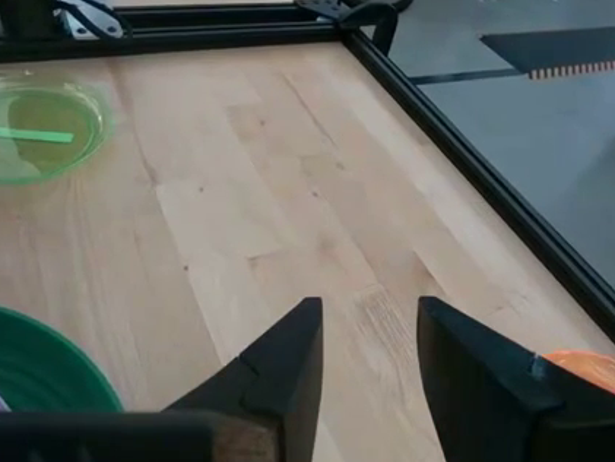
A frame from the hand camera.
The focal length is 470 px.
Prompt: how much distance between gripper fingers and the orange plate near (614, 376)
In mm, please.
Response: Distance from the fingertips to the orange plate near (614, 376): 322 millimeters.

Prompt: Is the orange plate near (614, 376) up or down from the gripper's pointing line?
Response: Move the gripper down.

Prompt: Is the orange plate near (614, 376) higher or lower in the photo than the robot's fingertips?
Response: The orange plate near (614, 376) is lower in the photo.

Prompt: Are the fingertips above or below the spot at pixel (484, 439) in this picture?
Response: In the picture, the fingertips are above the spot at pixel (484, 439).

